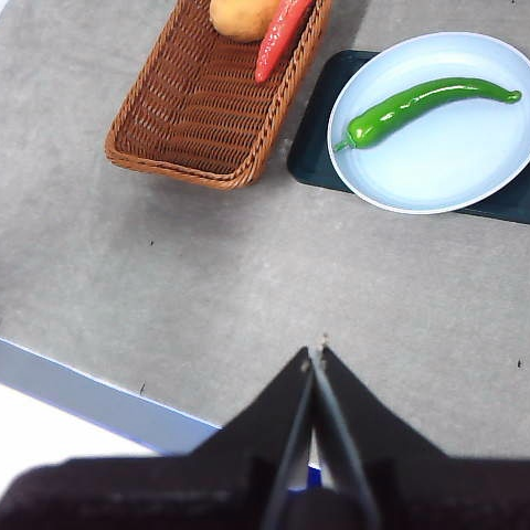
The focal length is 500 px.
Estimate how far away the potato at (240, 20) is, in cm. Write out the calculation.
True size ~ 6.5 cm
Edge pixels: (211, 20), (269, 20)
Apparent size = 269 - 211 = 58 px
Depth = focal length * true size / apparent size = 500 * 6.5 / 58 = 56.0 cm
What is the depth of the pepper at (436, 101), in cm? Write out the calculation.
True size ~ 14.1 cm
Edge pixels: (346, 130), (495, 84)
Apparent size = sqrt((495 - 346)**2 + (130 - 84)**2) = 156 px
Depth = focal length * true size / apparent size = 500 * 14.1 / 156 = 45.2 cm
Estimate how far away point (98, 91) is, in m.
0.66
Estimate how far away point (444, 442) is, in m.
0.39
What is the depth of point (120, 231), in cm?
56.9
